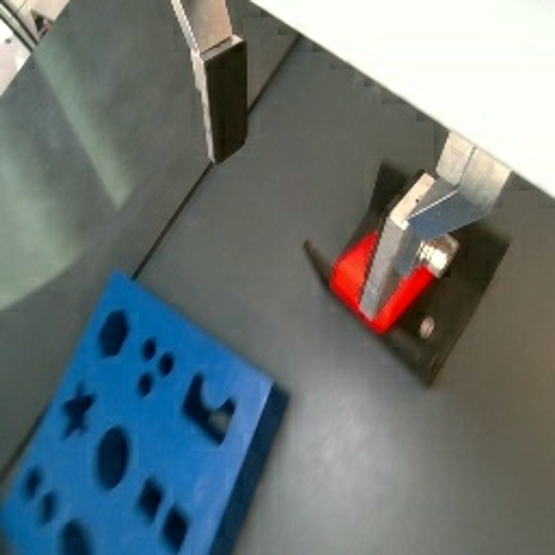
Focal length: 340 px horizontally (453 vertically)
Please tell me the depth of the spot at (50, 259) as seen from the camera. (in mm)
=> 414mm
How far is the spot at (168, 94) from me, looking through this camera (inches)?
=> 16.6in
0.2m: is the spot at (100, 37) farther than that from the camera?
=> yes
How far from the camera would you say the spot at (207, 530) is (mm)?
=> 271mm
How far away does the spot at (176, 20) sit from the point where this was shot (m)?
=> 0.413m
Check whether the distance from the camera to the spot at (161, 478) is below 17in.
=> yes
